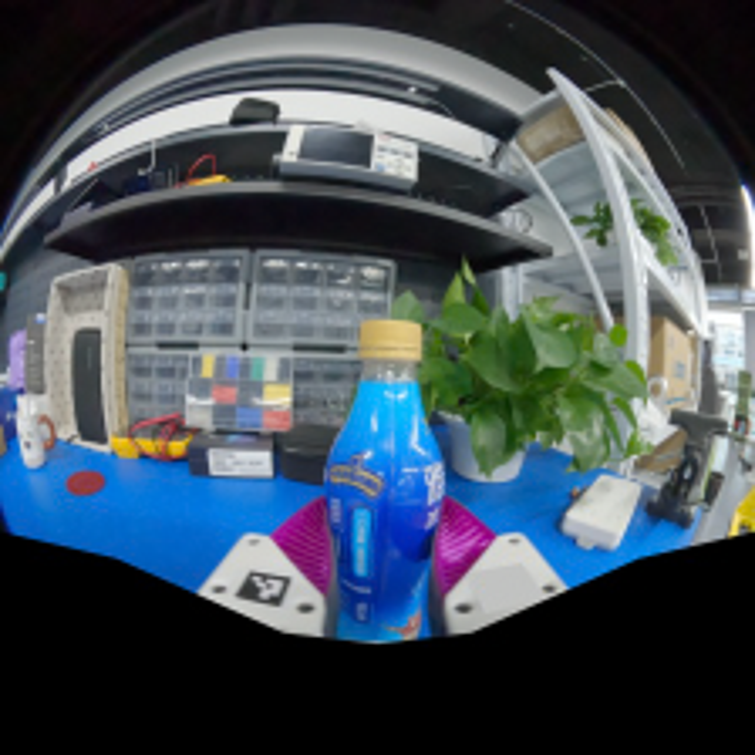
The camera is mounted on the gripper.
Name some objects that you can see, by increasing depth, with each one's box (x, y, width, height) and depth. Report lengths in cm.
- white plastic box: [563, 475, 81, 74], 24.9 cm
- green potted plant: [391, 263, 256, 219], 28.4 cm
- black box: [189, 431, 84, 48], 38.3 cm
- colorful component box: [185, 354, 108, 77], 45.0 cm

